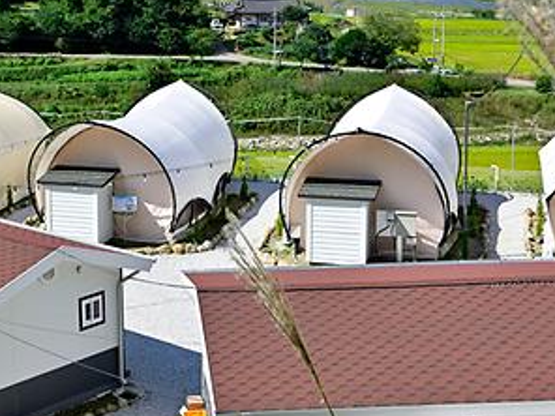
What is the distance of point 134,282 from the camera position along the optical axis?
17.4 m

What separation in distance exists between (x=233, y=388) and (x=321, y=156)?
9682 mm

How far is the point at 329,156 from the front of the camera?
1843 cm

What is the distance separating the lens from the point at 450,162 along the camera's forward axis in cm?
2043

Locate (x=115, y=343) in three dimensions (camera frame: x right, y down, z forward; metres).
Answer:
(-2.16, 1.81, 12.58)

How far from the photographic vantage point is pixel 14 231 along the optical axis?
40.8ft

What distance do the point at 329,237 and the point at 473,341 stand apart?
774 cm

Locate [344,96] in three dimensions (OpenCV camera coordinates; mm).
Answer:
(2615, -4459, 38056)

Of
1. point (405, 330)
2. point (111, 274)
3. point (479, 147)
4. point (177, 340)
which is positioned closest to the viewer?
point (405, 330)

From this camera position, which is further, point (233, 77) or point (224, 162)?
point (233, 77)

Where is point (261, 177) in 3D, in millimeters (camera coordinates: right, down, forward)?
(-437, -825, 25148)

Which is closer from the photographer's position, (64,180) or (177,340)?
(177,340)

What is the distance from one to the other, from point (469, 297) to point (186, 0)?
44.3 meters

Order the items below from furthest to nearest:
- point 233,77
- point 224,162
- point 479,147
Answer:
point 233,77
point 479,147
point 224,162

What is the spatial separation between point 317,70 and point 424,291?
33.9 m

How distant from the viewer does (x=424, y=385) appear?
9.51m

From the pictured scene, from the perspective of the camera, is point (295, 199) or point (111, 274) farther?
point (295, 199)

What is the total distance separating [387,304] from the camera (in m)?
10.5

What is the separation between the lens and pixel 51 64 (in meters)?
43.2

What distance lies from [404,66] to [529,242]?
91.1 feet

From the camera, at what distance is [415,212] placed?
1841 centimetres

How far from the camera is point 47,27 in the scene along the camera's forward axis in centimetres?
4666

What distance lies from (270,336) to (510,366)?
2.37 meters
